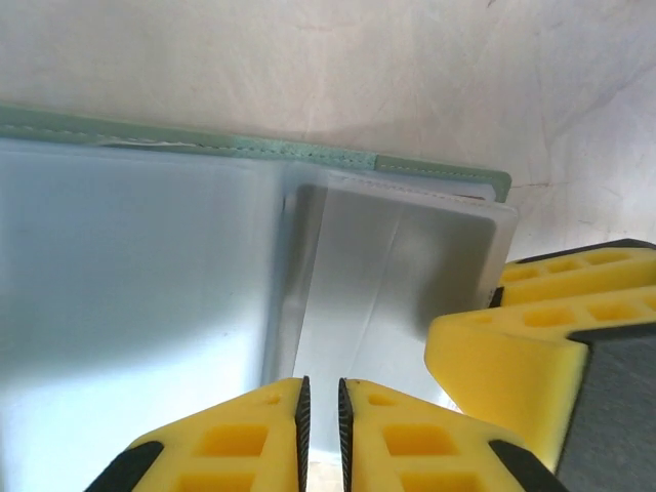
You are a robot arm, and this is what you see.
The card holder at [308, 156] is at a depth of 108 mm.
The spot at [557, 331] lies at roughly 82 mm from the camera.
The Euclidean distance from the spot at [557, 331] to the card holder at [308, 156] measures 72 mm.
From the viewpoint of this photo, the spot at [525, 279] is 123 mm away.
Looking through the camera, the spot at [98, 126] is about 85 mm away.
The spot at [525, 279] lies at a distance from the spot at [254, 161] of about 88 mm.
